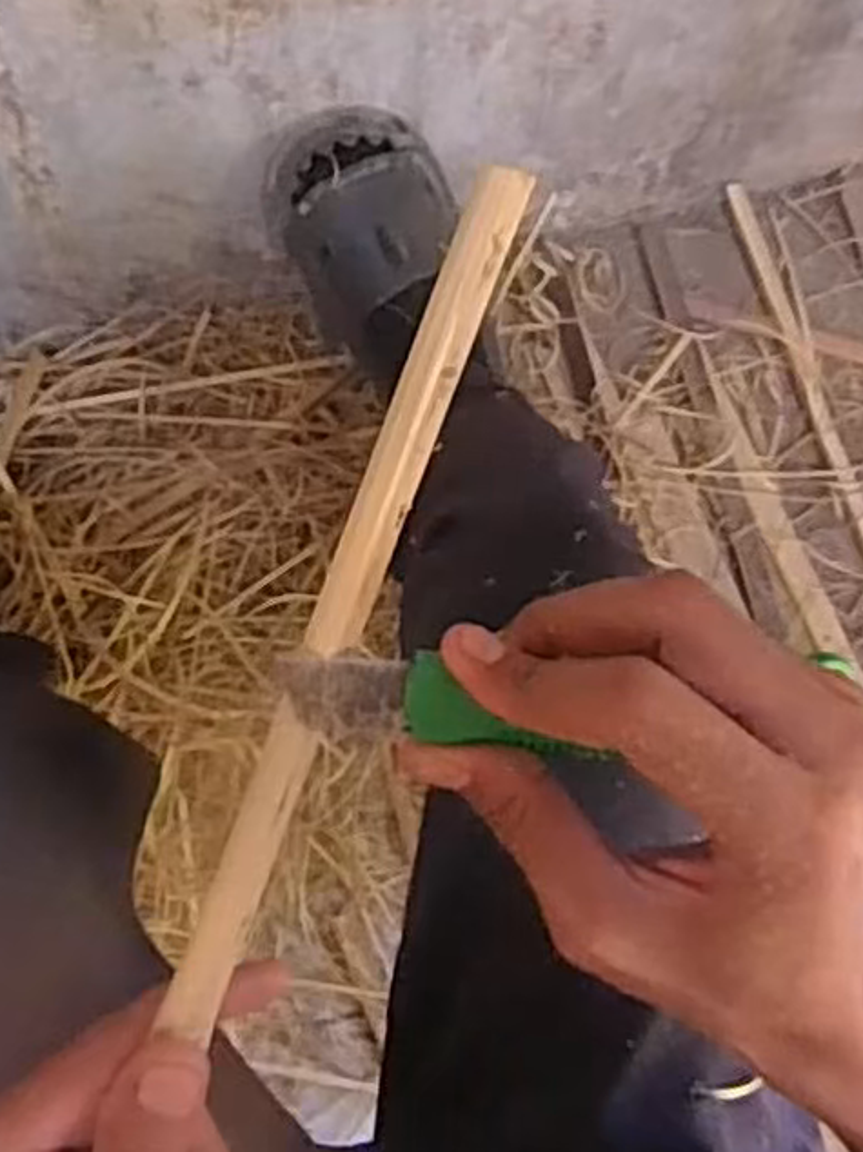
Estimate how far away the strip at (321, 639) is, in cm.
27.8
